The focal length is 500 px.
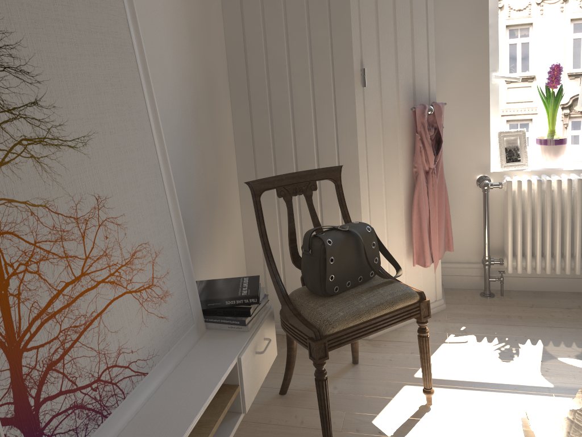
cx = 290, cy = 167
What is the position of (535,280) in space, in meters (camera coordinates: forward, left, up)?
(2.85, -1.39, -0.64)

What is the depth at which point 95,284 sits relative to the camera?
1233 mm

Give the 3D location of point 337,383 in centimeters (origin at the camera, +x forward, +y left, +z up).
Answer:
(212, -20, -91)

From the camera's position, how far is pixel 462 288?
296 cm

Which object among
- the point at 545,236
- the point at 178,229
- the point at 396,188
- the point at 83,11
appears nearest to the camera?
the point at 83,11

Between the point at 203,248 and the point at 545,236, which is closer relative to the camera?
the point at 203,248

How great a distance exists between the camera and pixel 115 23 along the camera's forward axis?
1476 mm

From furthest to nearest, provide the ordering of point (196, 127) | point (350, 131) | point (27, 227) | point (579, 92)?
point (579, 92), point (350, 131), point (196, 127), point (27, 227)

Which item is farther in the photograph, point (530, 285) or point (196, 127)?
point (530, 285)

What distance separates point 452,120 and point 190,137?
5.09ft

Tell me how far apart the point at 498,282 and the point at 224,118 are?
6.04 feet

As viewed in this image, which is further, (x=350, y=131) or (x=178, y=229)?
(x=350, y=131)

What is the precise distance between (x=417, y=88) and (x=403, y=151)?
32 centimetres

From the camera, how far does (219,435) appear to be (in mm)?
1481

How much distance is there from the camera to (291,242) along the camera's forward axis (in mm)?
2059

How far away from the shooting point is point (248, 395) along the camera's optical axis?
1599 mm

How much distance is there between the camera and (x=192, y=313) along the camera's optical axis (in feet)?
5.46

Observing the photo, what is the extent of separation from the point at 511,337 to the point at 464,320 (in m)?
0.25

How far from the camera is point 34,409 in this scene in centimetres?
101

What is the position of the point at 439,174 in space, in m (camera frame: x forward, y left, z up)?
(2.60, -0.77, -0.03)

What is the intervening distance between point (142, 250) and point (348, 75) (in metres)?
1.27

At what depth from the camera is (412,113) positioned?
94.7 inches

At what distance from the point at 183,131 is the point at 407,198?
1.19 meters
